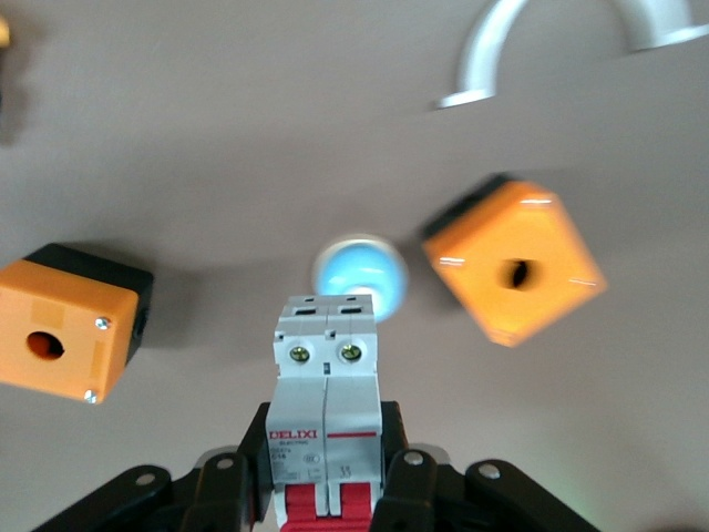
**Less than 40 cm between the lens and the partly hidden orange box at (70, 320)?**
yes

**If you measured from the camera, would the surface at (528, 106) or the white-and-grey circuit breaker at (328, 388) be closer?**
the white-and-grey circuit breaker at (328, 388)

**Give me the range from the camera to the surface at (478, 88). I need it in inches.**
approximately 10.1 in

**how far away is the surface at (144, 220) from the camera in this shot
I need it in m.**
approximately 0.299 m

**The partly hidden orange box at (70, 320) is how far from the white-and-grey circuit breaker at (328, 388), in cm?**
approximately 19.7 cm

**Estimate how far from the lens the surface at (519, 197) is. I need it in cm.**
approximately 25.0 cm

